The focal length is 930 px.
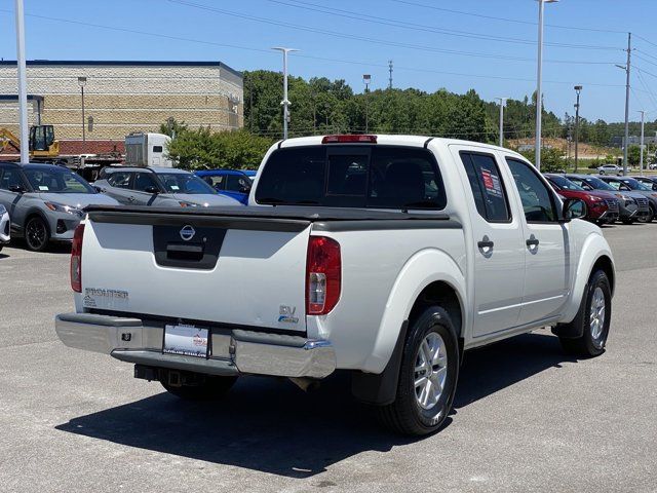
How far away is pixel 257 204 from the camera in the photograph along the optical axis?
7367 mm

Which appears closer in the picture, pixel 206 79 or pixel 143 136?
pixel 143 136

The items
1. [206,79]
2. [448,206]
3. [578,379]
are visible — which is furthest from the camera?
[206,79]

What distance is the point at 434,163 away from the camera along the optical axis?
21.9 ft

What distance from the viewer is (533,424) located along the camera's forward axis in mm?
6391

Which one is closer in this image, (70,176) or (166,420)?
(166,420)

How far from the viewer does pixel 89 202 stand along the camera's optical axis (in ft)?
58.7

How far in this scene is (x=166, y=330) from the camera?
18.4 ft

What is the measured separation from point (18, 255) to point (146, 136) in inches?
1461

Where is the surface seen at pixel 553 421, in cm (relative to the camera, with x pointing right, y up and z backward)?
(157, -122, -647)

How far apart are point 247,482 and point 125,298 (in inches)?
56.3

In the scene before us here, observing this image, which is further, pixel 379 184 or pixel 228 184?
pixel 228 184

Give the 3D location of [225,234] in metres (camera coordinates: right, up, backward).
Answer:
(-0.60, 0.07, -5.40)

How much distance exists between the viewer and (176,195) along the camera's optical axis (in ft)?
68.0

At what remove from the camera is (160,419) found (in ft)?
21.2

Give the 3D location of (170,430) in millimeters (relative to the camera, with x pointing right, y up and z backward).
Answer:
(-1050, -1228, -6195)

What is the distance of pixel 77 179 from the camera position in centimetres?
1961

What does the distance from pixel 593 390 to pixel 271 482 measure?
11.1 ft

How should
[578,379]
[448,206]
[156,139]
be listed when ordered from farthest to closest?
[156,139], [578,379], [448,206]

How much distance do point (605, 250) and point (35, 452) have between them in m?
5.63

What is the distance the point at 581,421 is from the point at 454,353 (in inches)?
41.2

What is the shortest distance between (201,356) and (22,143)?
80.4 ft

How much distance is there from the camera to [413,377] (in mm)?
5809
